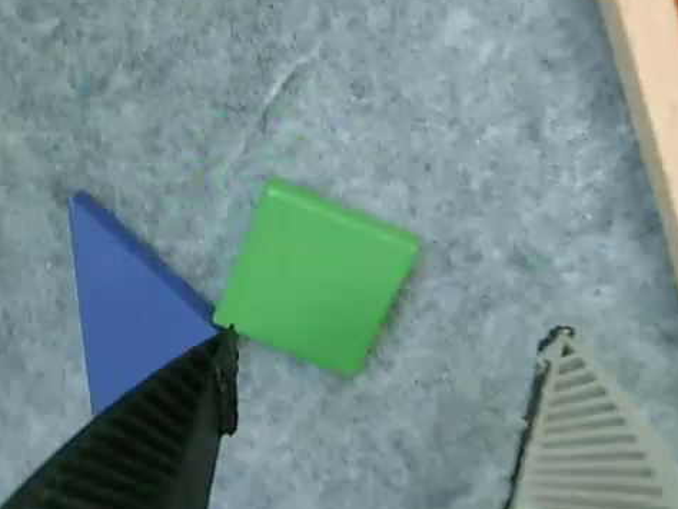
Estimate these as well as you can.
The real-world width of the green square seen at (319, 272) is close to 3 cm.
